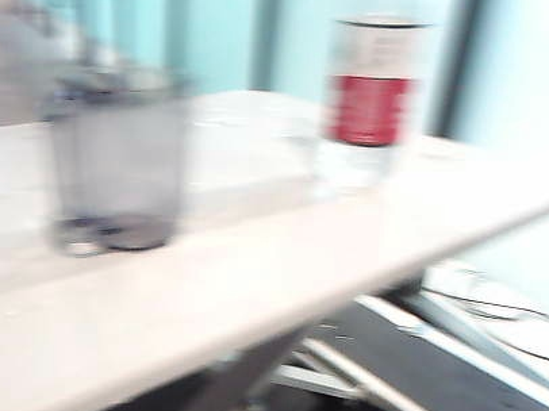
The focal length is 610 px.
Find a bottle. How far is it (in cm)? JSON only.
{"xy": [377, 31], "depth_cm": 45.4}
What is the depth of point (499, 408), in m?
0.79
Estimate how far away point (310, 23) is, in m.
2.04
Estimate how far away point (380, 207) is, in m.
0.48
